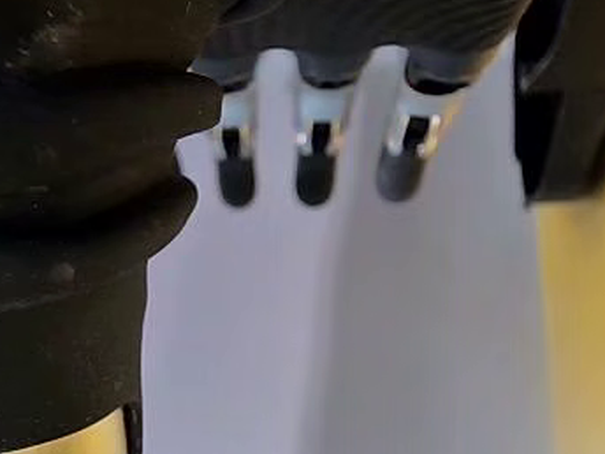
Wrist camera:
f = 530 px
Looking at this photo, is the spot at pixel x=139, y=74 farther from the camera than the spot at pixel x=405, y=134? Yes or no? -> No.
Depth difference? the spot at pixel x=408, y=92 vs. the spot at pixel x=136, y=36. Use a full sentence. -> How much farther the spot at pixel x=408, y=92 is than the spot at pixel x=136, y=36 from the camera: 9.0 cm.
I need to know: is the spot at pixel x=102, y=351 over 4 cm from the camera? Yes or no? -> Yes.
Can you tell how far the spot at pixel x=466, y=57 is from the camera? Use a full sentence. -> The depth at the spot at pixel x=466, y=57 is 11.8 cm.
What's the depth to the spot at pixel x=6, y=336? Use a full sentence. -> Along the camera's viewing axis, the spot at pixel x=6, y=336 is 5.8 cm out.
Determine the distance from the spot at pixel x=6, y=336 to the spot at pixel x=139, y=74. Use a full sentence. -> The distance of the spot at pixel x=6, y=336 from the spot at pixel x=139, y=74 is about 3.4 cm.
